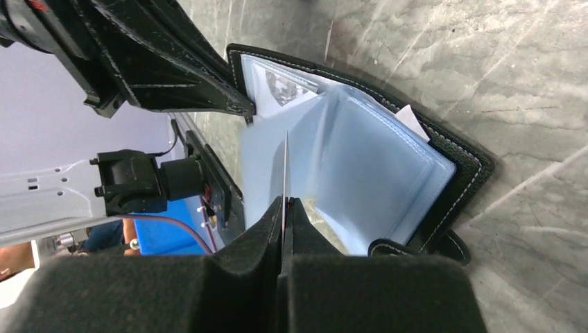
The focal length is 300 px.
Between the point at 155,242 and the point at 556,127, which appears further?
the point at 155,242

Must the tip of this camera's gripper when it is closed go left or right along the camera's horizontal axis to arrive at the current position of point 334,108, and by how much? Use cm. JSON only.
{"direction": "right", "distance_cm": 2.5}

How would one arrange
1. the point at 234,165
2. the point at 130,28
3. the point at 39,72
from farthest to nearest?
the point at 39,72 → the point at 234,165 → the point at 130,28

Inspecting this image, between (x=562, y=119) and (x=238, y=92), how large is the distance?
16.6 centimetres

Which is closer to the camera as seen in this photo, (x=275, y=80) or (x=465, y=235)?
(x=465, y=235)

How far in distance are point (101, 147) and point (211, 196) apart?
374 millimetres

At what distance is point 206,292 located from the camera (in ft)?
0.113

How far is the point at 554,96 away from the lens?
0.325 feet

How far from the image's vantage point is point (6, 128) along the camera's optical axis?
0.556 metres

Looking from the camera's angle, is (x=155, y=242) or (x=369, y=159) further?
(x=155, y=242)

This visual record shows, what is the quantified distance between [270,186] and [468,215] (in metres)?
0.100

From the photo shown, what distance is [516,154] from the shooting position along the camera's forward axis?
4.38 inches

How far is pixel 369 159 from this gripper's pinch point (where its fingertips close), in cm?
4.9

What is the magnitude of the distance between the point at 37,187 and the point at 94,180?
0.056 metres

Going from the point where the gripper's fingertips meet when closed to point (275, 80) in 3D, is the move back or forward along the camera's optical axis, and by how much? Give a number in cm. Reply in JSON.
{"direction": "forward", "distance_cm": 3.0}

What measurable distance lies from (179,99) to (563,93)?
208 millimetres

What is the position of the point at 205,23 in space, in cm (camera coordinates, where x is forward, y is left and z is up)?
(38.0, 11.9, 18.0)

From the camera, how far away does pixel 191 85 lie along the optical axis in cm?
19.8

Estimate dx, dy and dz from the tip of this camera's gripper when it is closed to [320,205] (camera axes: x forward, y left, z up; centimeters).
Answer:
(6.0, -2.0, -0.9)

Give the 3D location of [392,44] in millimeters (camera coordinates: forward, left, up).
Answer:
(149, -46, 60)

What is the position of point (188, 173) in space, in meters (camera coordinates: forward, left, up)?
(0.455, 0.167, -0.013)

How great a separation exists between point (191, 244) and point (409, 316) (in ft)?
2.154

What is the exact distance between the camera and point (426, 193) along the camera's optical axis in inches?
5.43

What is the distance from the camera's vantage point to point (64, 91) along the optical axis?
579 millimetres

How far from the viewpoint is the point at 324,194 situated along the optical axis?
0.202m

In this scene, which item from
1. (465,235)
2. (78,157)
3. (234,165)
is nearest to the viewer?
(465,235)

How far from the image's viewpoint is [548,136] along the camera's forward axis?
102mm
